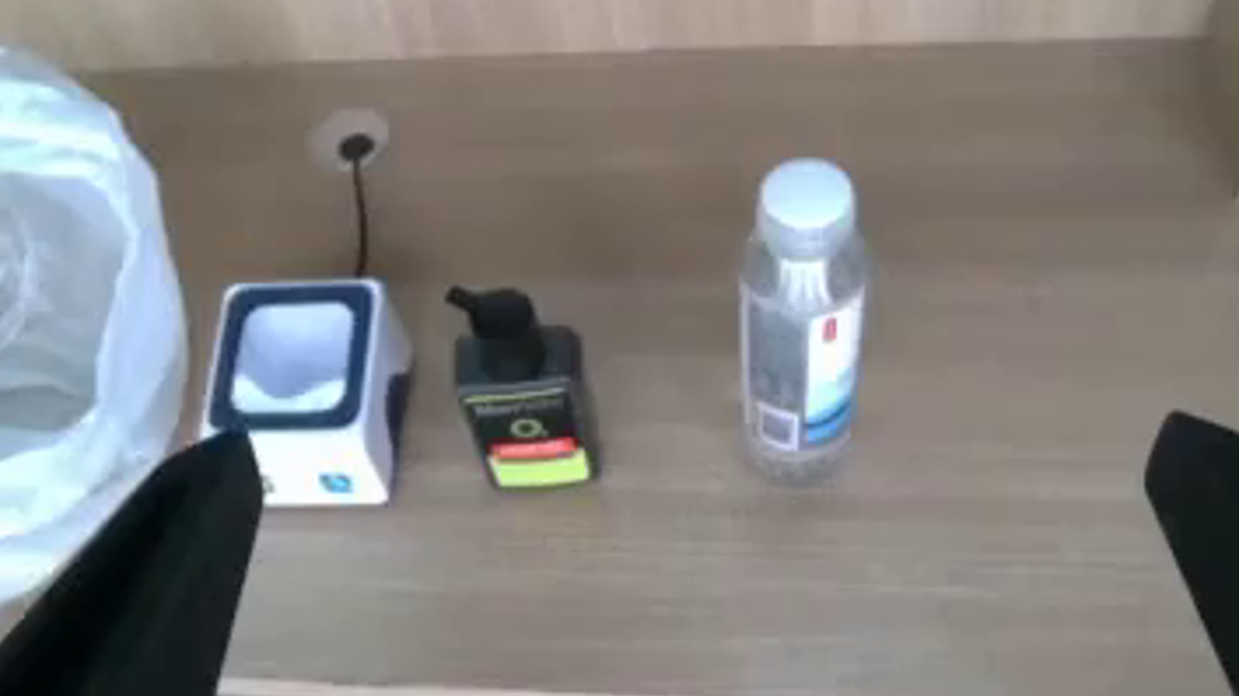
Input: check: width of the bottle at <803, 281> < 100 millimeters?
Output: Yes
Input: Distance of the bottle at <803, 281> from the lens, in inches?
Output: 18.4 inches
